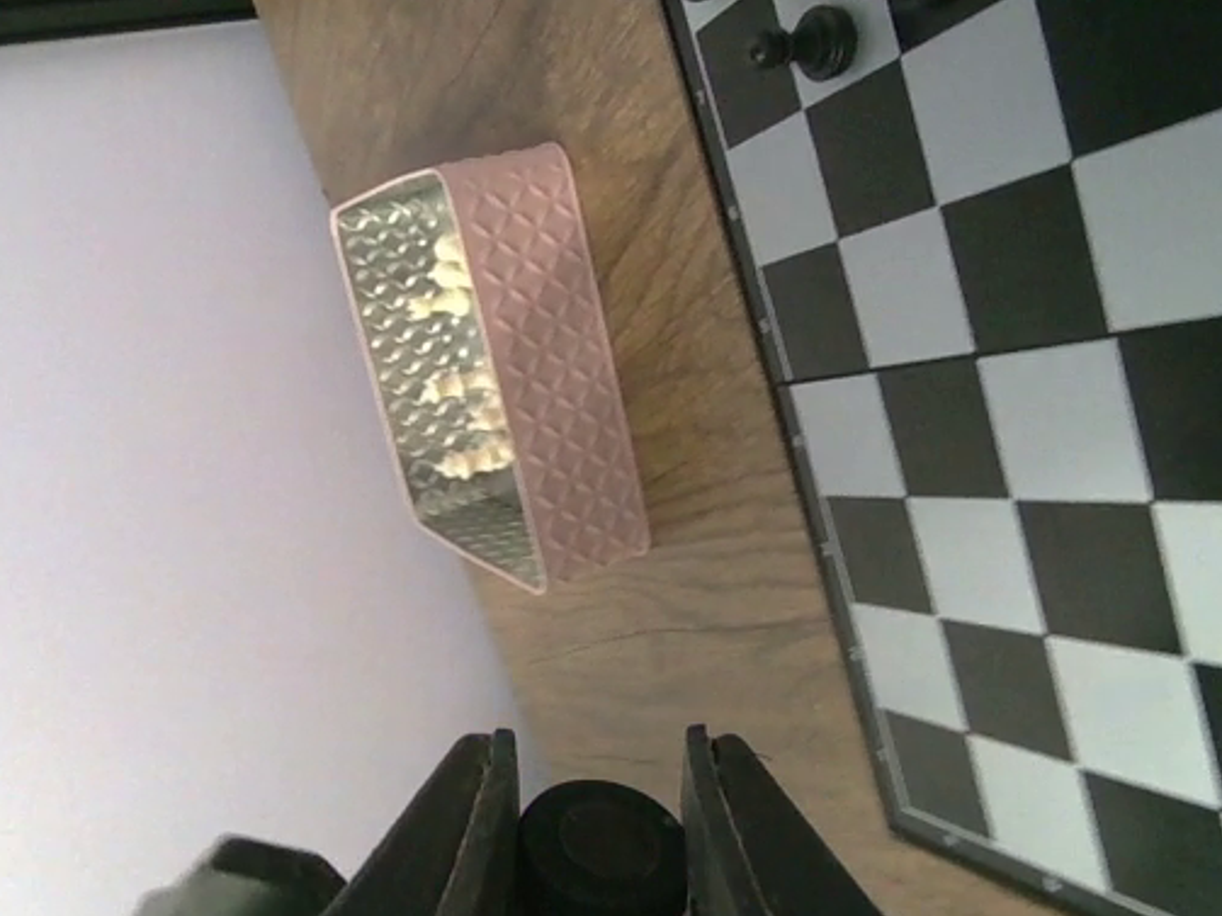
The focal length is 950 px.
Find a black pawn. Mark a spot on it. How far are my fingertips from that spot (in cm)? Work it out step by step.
Where the fingertips would meet: pixel (601, 791), depth: about 9.5 cm
Black pawn: pixel (824, 42), depth: about 20.5 cm
Forward = object depth - fingertip depth = 20.5 - 9.5 = 11.0 cm
Right of the fingertips: about 5.0 cm
Down from the fingertips: about -12.3 cm
Distance = sqrt(forward^2 + right^2 + down^2) = sqrt(11.0^2 + 5.0^2 + (-12.3)^2) = 17.2 cm
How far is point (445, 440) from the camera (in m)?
0.498
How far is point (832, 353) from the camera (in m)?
0.241
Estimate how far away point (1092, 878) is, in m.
0.218
